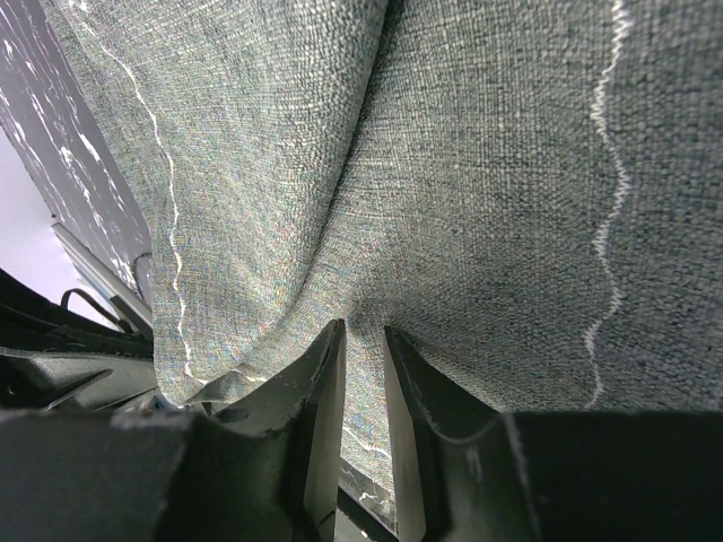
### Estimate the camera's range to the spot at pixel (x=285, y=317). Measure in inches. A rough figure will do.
Close to 7 inches.

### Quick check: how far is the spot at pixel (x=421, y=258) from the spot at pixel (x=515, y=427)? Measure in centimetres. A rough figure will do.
Looks like 9 centimetres.

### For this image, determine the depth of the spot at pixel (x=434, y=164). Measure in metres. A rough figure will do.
The depth is 0.10 metres.

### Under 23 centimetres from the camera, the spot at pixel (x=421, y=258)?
yes

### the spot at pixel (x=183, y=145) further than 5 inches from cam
yes

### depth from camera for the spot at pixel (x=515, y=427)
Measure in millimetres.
33 millimetres, roughly.

